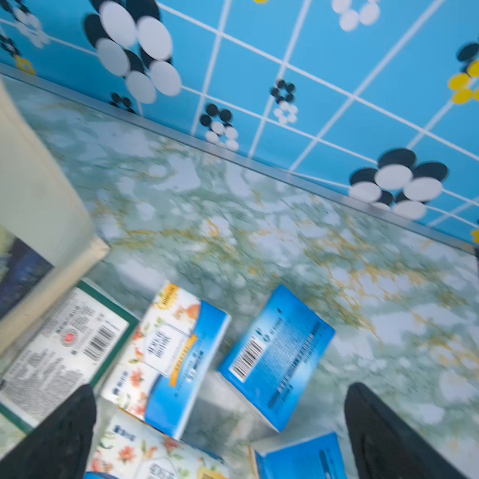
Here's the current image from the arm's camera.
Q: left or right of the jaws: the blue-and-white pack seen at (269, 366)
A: Right
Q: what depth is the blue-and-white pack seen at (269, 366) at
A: 327 mm
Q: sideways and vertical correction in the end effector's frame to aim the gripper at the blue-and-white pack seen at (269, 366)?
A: Right: 63 mm, down: 181 mm
